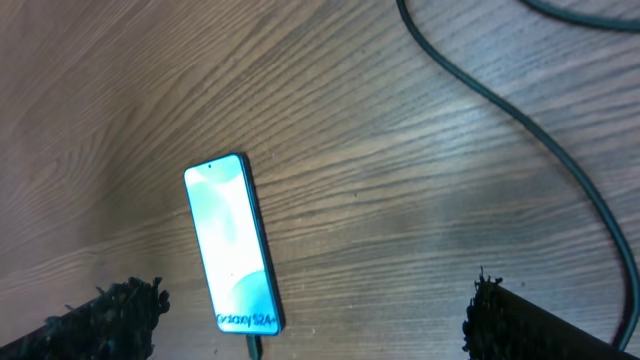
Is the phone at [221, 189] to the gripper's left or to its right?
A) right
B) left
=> B)
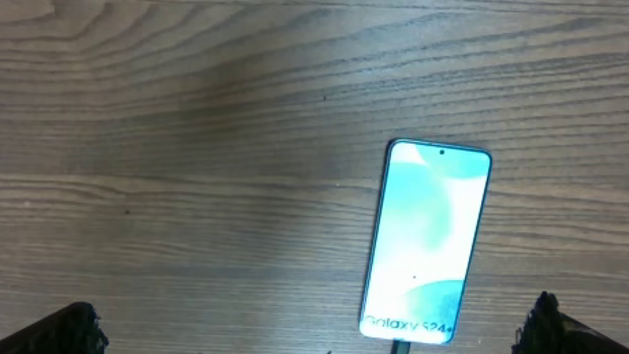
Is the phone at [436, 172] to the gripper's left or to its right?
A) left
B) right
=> B)
